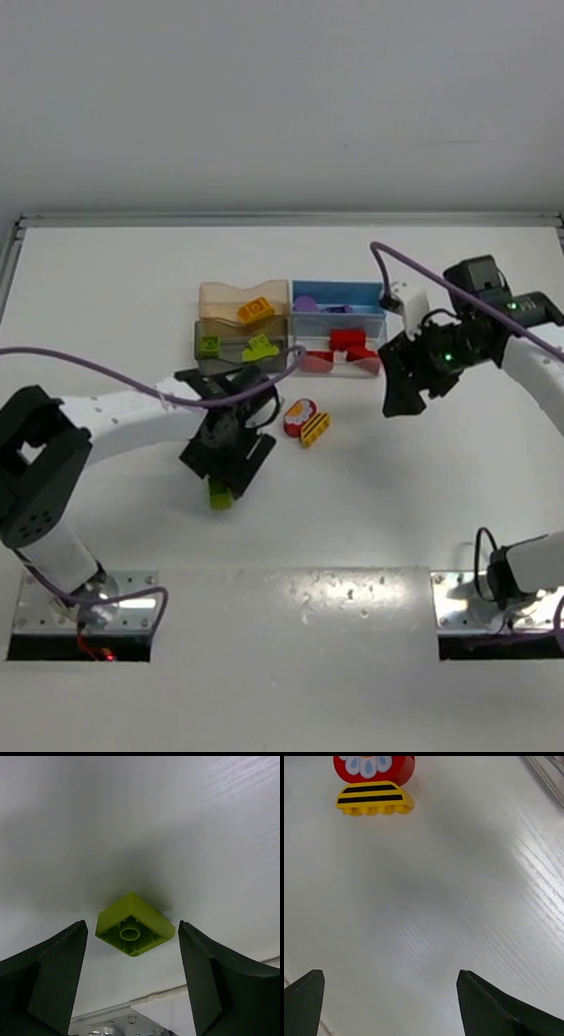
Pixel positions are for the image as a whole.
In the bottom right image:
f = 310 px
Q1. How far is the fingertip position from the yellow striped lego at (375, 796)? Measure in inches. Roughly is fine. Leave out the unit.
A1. 7

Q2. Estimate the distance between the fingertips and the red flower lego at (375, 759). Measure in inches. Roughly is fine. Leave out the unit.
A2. 7

